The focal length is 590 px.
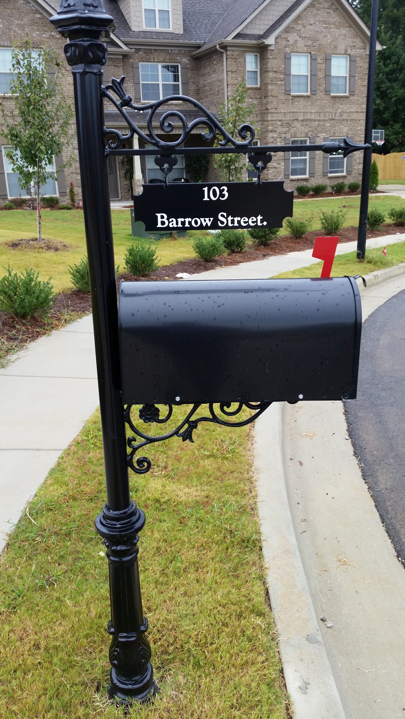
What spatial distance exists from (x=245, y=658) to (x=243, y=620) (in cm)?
23

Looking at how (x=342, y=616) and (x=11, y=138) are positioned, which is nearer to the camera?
(x=342, y=616)

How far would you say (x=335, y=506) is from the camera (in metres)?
3.96

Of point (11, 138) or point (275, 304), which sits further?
point (11, 138)

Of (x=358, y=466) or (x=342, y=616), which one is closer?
(x=342, y=616)

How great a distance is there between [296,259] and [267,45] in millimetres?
17043

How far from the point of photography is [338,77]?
1076 inches

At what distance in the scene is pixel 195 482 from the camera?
3.96m

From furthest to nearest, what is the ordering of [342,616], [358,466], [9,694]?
[358,466]
[342,616]
[9,694]

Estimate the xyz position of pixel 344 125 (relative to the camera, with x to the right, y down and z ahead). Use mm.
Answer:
(6823, -11251, 28125)

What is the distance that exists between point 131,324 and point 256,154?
0.77m

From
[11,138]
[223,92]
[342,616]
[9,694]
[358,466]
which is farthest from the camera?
[223,92]

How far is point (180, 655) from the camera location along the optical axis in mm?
2629

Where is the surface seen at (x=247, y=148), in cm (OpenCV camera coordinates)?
(15, -72, 201)

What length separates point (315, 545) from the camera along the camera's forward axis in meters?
3.57

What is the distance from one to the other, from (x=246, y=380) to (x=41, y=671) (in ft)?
5.21

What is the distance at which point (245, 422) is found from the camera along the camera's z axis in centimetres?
223

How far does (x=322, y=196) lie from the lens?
2720cm

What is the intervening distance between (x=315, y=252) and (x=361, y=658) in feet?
6.24

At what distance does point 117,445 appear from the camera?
7.12ft

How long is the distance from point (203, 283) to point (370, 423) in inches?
142

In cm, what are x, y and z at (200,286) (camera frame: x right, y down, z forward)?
(-1, -26, 209)

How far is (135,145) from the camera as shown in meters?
27.6
